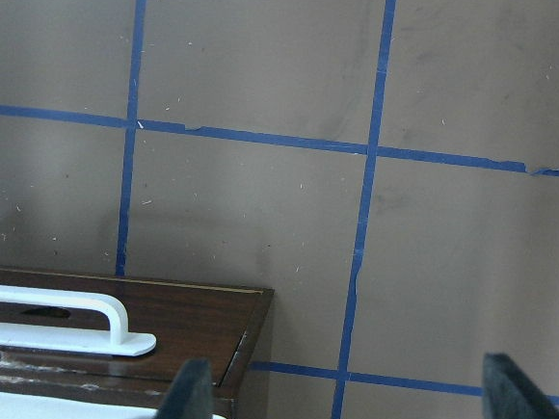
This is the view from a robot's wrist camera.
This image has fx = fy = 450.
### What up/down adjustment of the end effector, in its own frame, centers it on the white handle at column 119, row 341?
5.2 centimeters down.

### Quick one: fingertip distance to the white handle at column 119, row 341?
20.9 centimeters.

